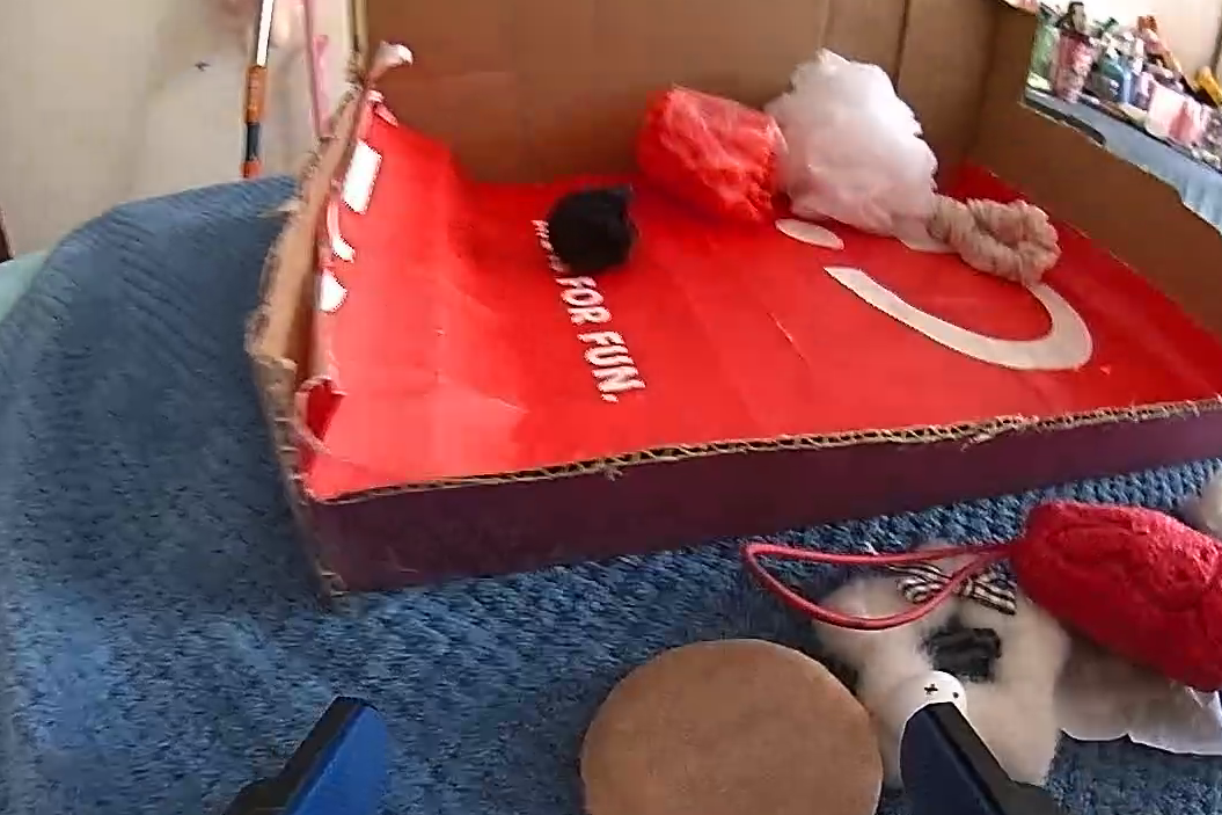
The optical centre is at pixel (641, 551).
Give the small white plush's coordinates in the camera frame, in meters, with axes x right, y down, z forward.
(0.066, 0.030, 0.140)
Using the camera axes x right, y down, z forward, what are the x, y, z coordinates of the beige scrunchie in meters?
(0.176, -0.136, 0.302)
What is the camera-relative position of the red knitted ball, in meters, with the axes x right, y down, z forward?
(0.113, 0.018, 0.129)
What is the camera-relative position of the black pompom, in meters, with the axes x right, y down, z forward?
(-0.017, -0.106, 0.247)
